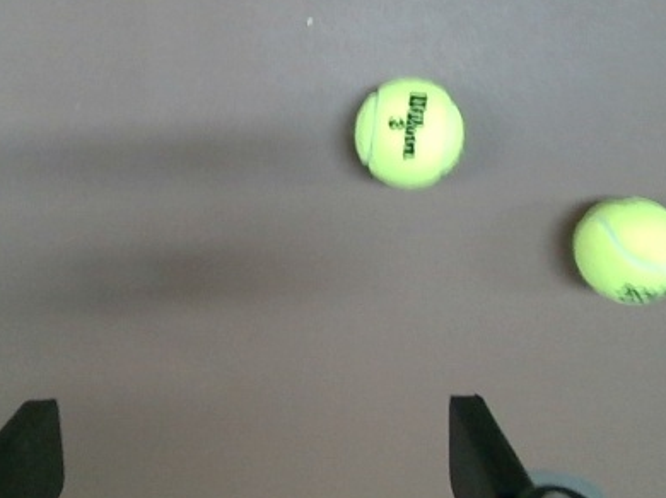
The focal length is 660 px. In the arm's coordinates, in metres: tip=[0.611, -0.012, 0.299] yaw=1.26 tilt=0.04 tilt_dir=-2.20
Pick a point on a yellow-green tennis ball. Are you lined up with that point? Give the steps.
Yellow-green tennis ball: pixel (630, 248)
Spot straight below the gripper: (296, 209)
Gap right in the image ≈ 0.212 m
Gap up in the image ≈ -0.018 m
Image right, in the arm's axes = (cos(yaw), sin(yaw)) = (cos(1.26), sin(1.26)) = (0.306, 0.952)
Image up, in the arm's axes = (-sin(yaw), cos(yaw)) = (-0.952, 0.306)
Move = gap right × image right + gap up × image up = 0.212 × (0.306, 0.952) + (-0.018) × (-0.952, 0.306) = (0.082, 0.196) m
Target = tip + move = (0.611, -0.012) + (0.082, 0.196) = (0.693, 0.184) m
Length of the move = √(0.082² + 0.196²) = 0.212 m
Lined up (within 0.02 m)? 0.212 ≥ 0.02, so no
